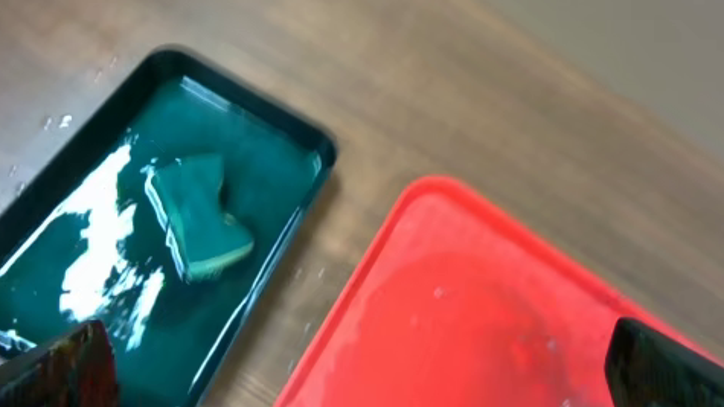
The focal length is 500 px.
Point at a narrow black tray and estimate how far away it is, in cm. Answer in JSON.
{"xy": [67, 262], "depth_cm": 37.6}
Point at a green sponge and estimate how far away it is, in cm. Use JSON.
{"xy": [206, 240], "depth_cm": 38.5}
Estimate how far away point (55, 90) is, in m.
0.428
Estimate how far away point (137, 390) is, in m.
0.356
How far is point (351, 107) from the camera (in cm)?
50.8
